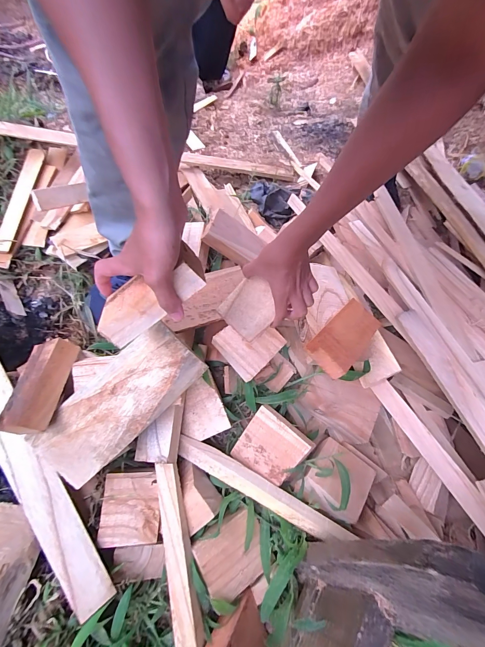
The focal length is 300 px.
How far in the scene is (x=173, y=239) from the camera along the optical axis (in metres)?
0.31

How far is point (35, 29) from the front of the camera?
1.80 meters

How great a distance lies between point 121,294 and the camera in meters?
0.40

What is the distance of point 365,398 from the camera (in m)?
0.64

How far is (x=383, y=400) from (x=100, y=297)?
2.077ft

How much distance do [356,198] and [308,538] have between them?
549 millimetres

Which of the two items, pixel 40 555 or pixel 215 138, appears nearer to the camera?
pixel 40 555

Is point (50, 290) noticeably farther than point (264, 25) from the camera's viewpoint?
No

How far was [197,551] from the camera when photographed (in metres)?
0.48

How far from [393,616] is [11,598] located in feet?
1.68

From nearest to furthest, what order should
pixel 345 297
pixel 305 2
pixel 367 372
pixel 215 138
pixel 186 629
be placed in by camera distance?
pixel 186 629
pixel 367 372
pixel 345 297
pixel 215 138
pixel 305 2

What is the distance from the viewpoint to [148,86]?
0.27 meters

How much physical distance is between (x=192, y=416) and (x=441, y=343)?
47.5cm

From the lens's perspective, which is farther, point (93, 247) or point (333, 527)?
point (93, 247)

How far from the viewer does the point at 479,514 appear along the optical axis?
18.97 inches

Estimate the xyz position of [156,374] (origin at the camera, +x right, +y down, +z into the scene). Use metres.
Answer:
(-0.137, 0.081, 0.477)

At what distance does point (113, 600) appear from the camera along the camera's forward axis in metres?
0.43

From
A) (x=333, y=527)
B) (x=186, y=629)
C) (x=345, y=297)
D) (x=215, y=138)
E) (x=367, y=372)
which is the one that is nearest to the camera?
(x=186, y=629)

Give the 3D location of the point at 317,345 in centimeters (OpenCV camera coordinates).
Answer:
(13.5, 4.0, 54.1)

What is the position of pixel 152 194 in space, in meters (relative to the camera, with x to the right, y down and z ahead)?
(-0.087, -0.125, 0.291)

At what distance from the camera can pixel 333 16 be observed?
4.426 feet

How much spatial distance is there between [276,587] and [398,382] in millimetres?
467

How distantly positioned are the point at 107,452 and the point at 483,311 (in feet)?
2.51
